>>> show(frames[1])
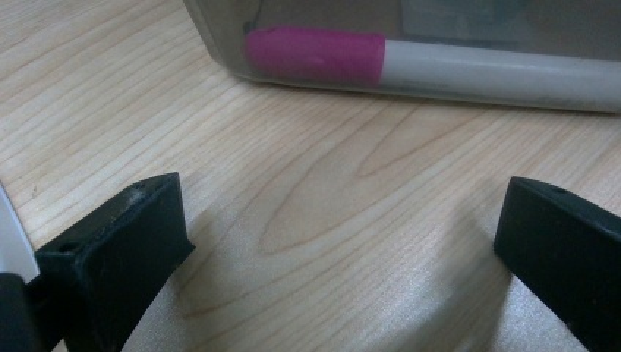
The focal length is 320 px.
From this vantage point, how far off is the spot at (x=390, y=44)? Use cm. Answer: 10.3 centimetres
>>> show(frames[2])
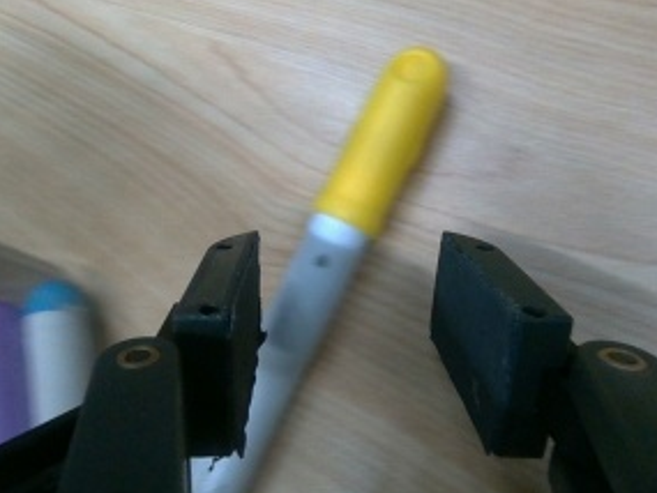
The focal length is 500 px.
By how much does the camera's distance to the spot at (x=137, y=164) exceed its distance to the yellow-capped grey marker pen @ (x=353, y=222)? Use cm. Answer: 4.0 centimetres
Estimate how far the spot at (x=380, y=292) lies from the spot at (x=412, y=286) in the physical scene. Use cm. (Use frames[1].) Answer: 1.0 centimetres
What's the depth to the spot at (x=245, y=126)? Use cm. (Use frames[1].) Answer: 11.6 centimetres
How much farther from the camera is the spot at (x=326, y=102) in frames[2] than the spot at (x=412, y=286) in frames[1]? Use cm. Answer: 4.6 centimetres
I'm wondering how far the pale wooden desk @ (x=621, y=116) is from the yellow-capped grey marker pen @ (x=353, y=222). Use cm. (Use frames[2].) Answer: 6.5 centimetres
